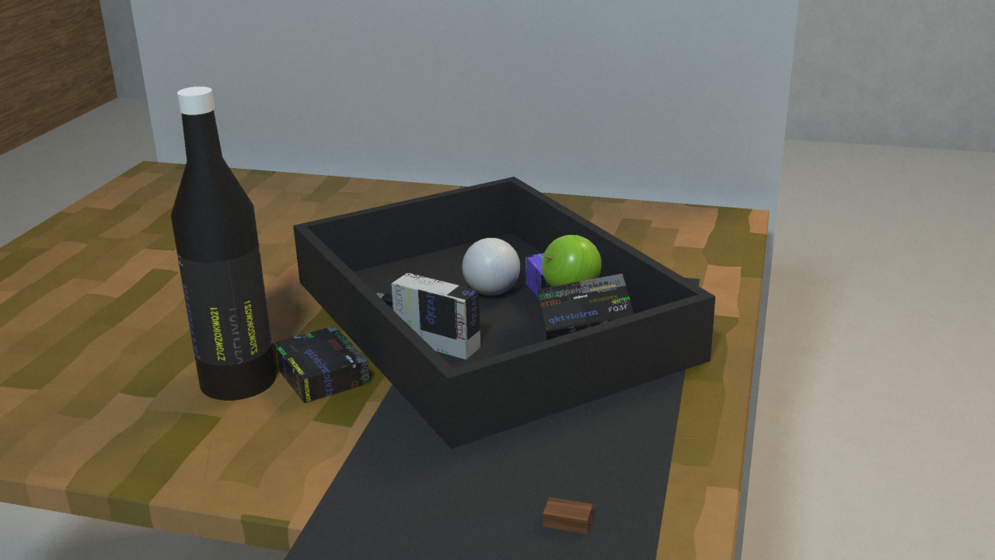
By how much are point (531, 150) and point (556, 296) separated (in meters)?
0.525

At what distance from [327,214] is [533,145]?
321mm

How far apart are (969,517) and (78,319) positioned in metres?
1.695

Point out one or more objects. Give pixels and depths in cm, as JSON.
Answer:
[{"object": "bottle", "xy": [220, 263], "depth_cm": 97.6}]

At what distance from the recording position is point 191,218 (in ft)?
3.149

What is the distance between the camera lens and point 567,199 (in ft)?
4.908

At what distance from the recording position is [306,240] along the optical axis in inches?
47.50

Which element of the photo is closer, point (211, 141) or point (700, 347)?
point (211, 141)

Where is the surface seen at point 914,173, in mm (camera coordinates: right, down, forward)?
(1477, -376, 3743)

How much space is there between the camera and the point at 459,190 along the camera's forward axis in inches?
52.39

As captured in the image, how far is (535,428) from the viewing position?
38.83 inches

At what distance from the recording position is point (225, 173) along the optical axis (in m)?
0.968

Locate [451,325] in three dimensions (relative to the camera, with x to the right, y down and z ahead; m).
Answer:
(-0.048, 0.047, 1.086)

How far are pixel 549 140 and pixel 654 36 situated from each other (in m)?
0.215

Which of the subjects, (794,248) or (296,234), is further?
(794,248)

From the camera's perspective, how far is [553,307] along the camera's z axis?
3.496ft

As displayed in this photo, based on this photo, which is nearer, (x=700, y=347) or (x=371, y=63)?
(x=700, y=347)

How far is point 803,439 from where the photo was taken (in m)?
2.309
